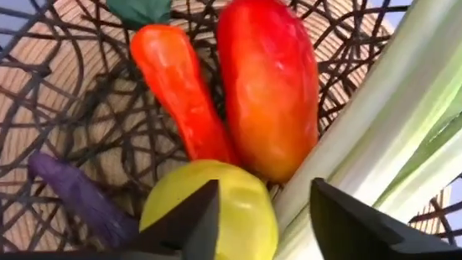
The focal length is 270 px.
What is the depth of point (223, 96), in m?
0.199
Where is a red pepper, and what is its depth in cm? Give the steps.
Pixel: (163, 53)
Opposite edges: (165, 108), (207, 87)
Apparent span = sqrt((207 - 165)**2 + (108 - 87)**2) = 47 px
Physical span ~ 2.9 cm
Distance from the camera = focal length * physical span / apparent span = 270 * 2.9 / 47 = 16.7 cm
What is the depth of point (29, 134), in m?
0.175
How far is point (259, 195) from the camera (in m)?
0.126
